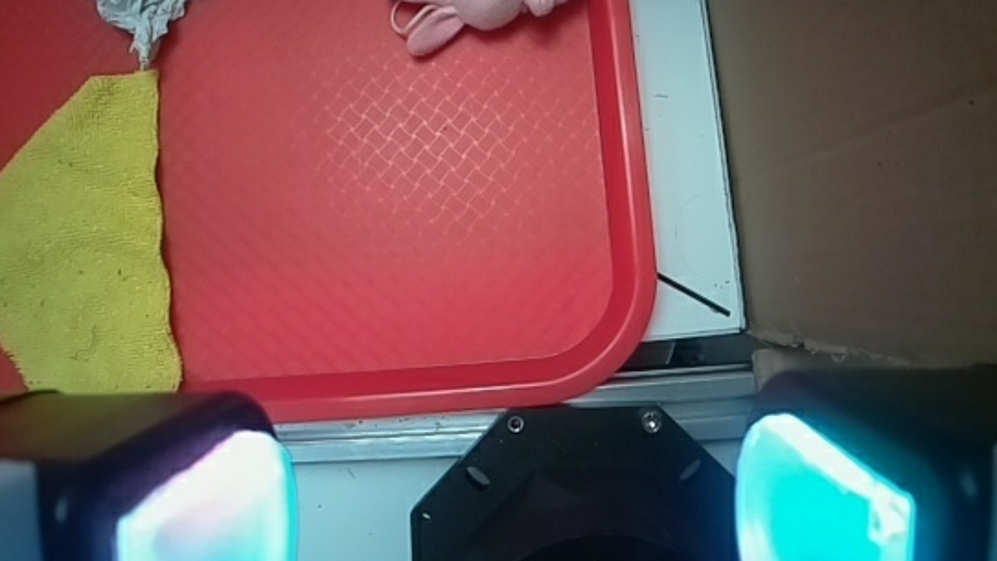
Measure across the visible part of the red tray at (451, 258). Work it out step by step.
Actual span ≈ 23.4 cm
Edge pixels: (161, 131), (634, 78)
Span in the image = sqrt((634 - 161)^2 + (131 - 78)^2) = 476 px
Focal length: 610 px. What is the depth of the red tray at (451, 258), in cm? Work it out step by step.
Depth = focal length * actual span / span in the image = 610 * 23.4 / 476 = 30.0 cm
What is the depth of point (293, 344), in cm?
28.8
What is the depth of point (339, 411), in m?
0.277
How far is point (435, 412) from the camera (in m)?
0.278
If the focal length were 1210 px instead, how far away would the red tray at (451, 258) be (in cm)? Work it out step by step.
Depth = focal length * actual span / span in the image = 1210 * 23.4 / 476 = 59.5 cm
